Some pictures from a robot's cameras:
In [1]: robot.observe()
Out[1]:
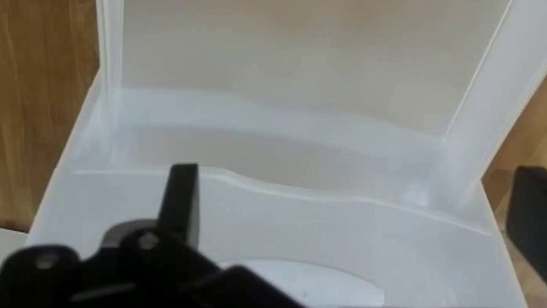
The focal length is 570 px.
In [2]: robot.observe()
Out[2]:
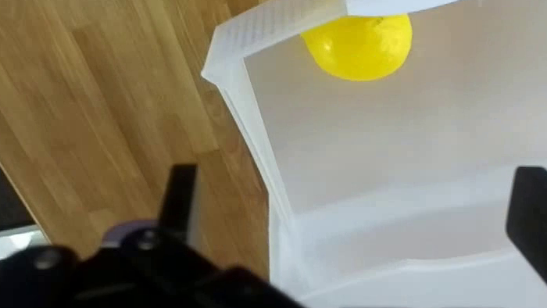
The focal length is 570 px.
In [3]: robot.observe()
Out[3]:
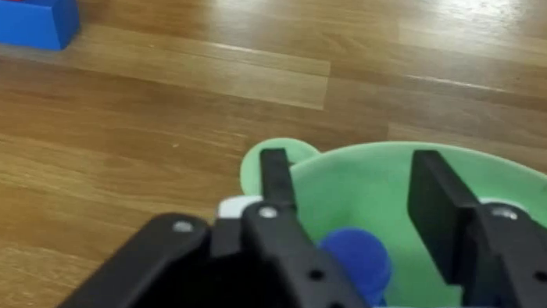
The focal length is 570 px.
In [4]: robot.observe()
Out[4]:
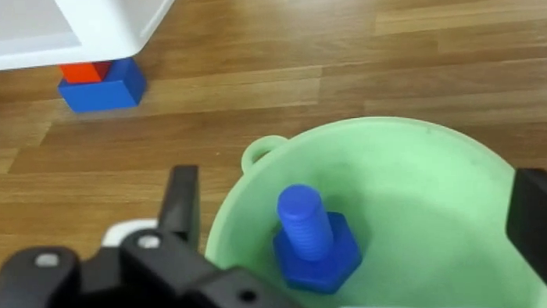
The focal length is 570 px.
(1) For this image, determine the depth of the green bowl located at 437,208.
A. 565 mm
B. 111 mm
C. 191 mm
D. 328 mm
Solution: D
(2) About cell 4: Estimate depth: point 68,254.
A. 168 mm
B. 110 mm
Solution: B
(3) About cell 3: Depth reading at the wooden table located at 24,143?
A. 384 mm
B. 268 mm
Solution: B
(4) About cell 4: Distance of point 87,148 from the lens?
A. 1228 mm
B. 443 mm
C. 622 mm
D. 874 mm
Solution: B
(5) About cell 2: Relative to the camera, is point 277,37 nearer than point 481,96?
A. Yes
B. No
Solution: A
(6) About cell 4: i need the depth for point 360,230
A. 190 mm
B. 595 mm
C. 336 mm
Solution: C
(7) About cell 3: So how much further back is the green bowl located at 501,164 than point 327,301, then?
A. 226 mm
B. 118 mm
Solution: B
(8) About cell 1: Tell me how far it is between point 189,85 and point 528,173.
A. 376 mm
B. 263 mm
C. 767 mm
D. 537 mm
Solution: B
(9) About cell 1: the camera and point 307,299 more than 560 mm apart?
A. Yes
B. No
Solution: B
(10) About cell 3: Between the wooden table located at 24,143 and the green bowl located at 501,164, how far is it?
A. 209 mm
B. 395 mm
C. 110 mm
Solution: A
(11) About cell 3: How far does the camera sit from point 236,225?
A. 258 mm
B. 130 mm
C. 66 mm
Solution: B
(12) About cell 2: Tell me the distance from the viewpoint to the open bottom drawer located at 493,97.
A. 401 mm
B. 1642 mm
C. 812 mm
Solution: A
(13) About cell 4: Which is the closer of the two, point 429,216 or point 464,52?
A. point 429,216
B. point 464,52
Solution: A
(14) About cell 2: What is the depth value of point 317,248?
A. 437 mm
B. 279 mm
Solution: A
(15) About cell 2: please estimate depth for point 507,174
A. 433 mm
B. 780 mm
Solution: A
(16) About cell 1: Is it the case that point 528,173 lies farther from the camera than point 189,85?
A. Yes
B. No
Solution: B
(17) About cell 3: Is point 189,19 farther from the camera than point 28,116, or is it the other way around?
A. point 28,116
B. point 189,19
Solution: B
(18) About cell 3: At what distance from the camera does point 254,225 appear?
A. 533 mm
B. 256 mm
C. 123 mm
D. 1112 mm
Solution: C
